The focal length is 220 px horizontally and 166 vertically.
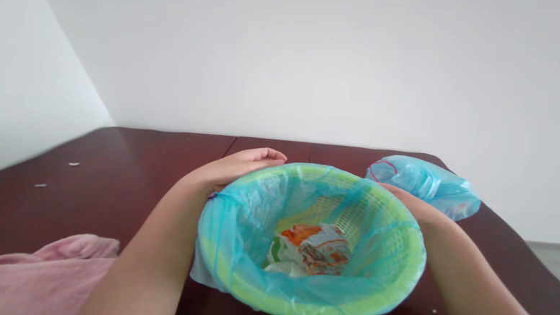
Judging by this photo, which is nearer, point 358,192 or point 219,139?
point 358,192

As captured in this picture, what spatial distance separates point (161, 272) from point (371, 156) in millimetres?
750

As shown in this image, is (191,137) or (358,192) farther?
(191,137)

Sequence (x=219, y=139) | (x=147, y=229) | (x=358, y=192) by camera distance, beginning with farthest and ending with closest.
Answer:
(x=219, y=139), (x=358, y=192), (x=147, y=229)

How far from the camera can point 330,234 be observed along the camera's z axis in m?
0.34

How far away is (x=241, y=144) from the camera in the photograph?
875 mm

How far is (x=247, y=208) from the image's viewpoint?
1.025 ft

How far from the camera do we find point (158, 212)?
316 mm

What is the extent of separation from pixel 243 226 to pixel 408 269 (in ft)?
0.69

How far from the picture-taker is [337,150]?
809 millimetres

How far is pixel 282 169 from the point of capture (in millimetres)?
375

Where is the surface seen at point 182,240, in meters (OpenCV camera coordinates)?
(-0.131, 0.150, 0.321)

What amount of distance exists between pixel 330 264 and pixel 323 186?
0.15m

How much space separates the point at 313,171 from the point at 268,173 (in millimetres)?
76

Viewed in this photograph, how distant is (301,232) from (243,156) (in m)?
0.18

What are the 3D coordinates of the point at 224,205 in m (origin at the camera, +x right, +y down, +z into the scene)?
(-0.068, 0.078, 0.286)

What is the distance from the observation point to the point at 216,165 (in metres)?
0.35

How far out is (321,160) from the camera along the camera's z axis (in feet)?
2.55

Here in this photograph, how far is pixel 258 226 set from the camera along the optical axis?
32.2cm

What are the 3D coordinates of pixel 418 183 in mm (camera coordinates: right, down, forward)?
(273, 68, 421)

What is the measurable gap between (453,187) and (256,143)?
0.64m

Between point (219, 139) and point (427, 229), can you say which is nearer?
point (427, 229)

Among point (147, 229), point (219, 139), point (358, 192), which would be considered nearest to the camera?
point (147, 229)
